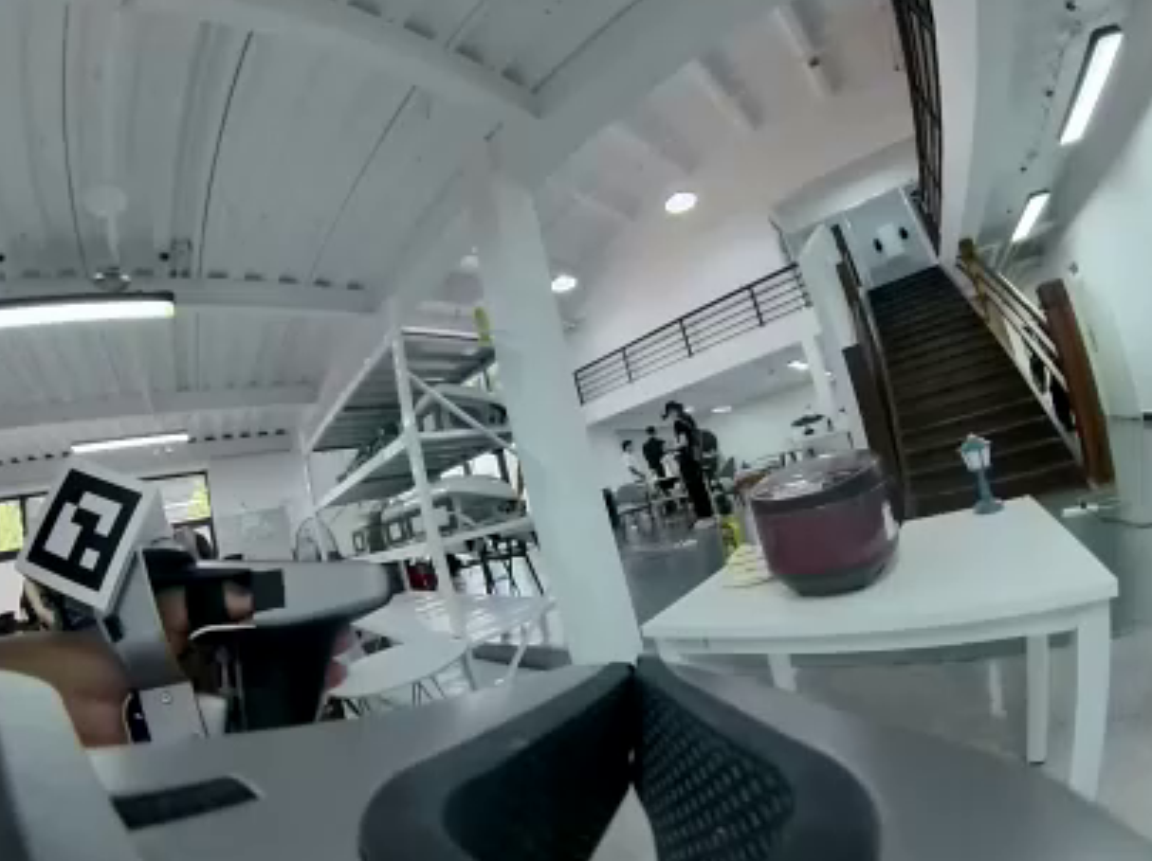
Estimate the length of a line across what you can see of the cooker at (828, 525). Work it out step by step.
True size ≈ 22.8 cm
Edge pixels: (761, 542), (885, 511)
Size in pixels = sqrt((885 - 761)^2 + (542 - 511)^2) = 128 px
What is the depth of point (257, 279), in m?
2.156
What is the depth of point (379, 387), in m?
2.030
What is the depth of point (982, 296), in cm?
362.8
